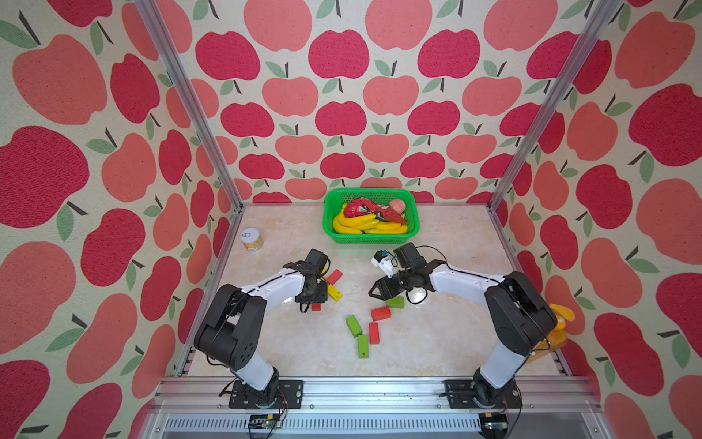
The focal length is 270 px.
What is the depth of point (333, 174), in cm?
115.2
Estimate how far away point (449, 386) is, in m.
0.767
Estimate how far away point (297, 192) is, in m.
1.230
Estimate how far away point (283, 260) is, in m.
1.052
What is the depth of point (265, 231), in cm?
115.2
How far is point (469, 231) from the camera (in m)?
1.147
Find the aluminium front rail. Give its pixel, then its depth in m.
(580, 414), 0.729 m
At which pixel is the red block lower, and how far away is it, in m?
(374, 327), 0.863 m
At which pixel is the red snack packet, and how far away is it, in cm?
(356, 207), 110.4 cm
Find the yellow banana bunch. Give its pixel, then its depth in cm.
(370, 224), 104.9 cm
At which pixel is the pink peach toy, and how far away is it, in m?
(399, 205), 1.135 m
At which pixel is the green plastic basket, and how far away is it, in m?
(334, 198), 1.153 m
